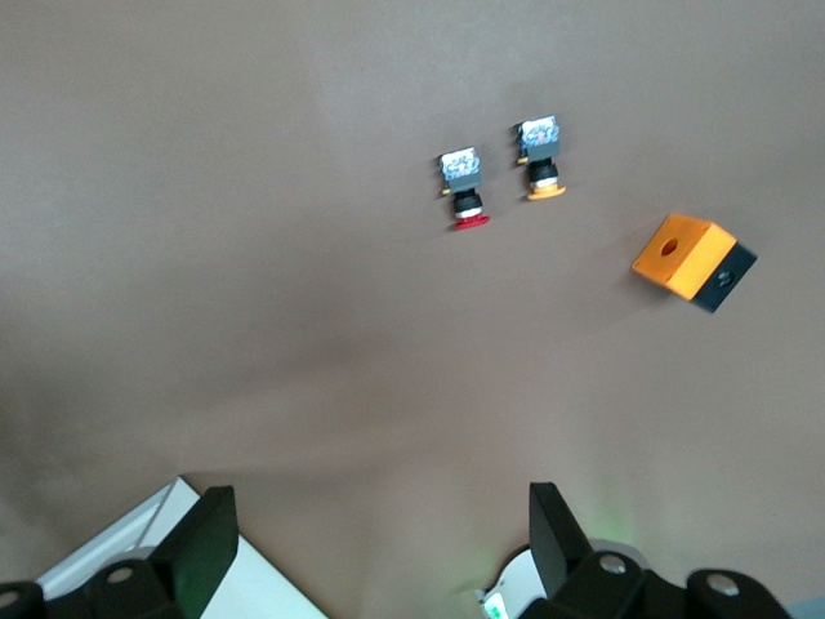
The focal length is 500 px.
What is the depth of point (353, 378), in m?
0.579
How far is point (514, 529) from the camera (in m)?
0.671
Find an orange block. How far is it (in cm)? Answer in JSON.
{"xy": [686, 250], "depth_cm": 49.4}
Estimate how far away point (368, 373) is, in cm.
57.9
